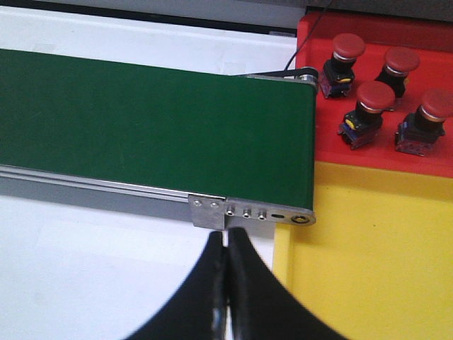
<question>Is the target, the red button near (348, 44), left or right of where the fingers are? Tell me briefly.</question>
<answer>From what I can see, right.</answer>
<question>Checking: how far is the yellow tray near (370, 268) from my camera right now? No need to be exact. Answer in a sentence.</question>
<answer>It's about 34 cm away.</answer>
<question>How far forward is the red button near (348, 44), measured from the fingertips along where the gripper points? No need to be exact. Tell me briefly.</question>
<answer>Approx. 32 cm.</answer>
<question>What up/down adjustment of the end effector, in its own frame, centers it on the red button near (348, 44)? No need to be exact. Tell me briefly.</question>
<answer>Target offset 6 cm up.</answer>
<question>Up or down, going by the wrist camera, to point the end effector at the yellow tray? Answer in a sentence.</question>
<answer>Go down to aim at the yellow tray.</answer>
